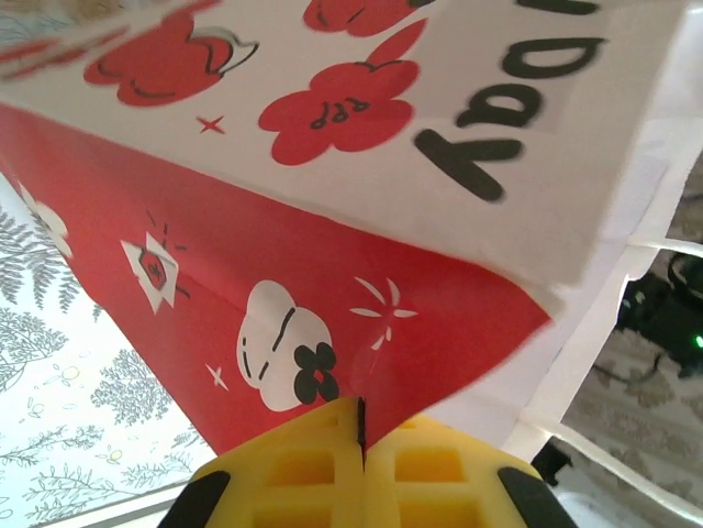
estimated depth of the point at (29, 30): 22.4 cm.
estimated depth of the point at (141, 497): 31.6 cm.
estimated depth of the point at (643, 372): 69.2 cm.
